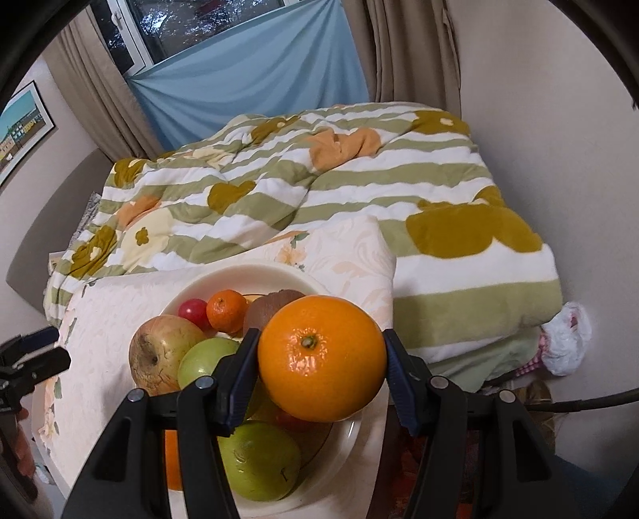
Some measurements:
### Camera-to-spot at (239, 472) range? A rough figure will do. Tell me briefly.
Looks like 9 cm.

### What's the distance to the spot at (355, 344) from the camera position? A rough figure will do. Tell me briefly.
Estimated at 9 cm.

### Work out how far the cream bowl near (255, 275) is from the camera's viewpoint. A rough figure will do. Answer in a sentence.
I'd estimate 20 cm.

